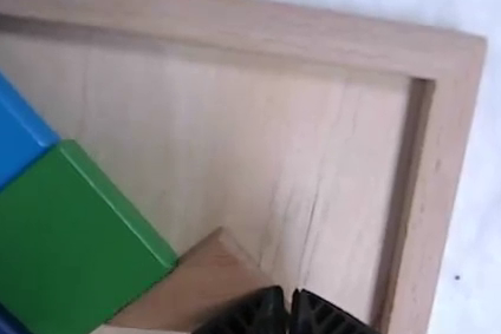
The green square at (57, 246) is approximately 3.5cm in width.
